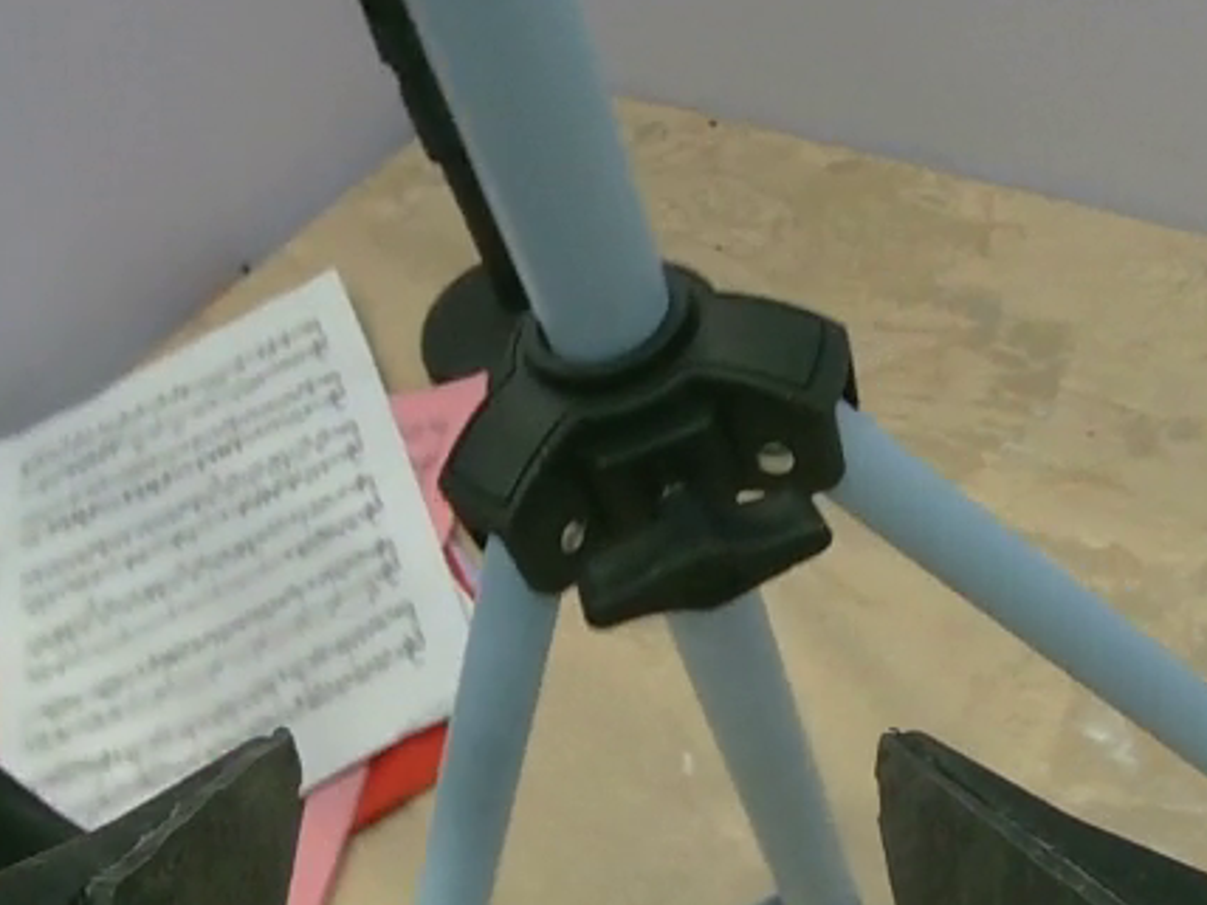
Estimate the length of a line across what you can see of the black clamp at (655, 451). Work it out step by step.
True size: about 5.2 cm
Endpoints: (597, 625), (711, 289)
Size in pixels = sqrt((711 - 597)^2 + (625 - 289)^2) = 355 px
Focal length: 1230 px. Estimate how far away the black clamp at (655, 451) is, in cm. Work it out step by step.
Depth = focal length * true size / size in pixels = 1230 * 5.2 / 355 = 18.0 cm
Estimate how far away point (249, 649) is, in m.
0.518
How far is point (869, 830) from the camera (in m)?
0.395
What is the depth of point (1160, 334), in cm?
50.0
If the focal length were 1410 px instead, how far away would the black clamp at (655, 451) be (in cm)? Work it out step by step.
Depth = focal length * true size / size in pixels = 1410 * 5.2 / 355 = 20.7 cm
